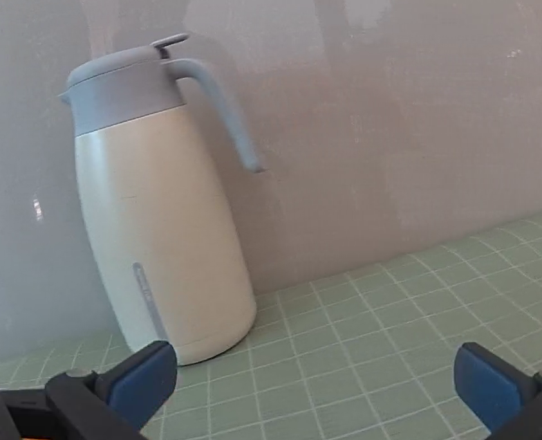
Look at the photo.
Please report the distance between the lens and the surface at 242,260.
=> 0.432 m
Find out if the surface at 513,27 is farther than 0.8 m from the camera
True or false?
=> false
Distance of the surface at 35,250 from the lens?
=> 0.497 m
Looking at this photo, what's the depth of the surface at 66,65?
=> 0.457 m
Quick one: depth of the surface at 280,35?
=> 0.468 m
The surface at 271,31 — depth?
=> 0.467 m
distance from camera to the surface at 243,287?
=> 0.427 m
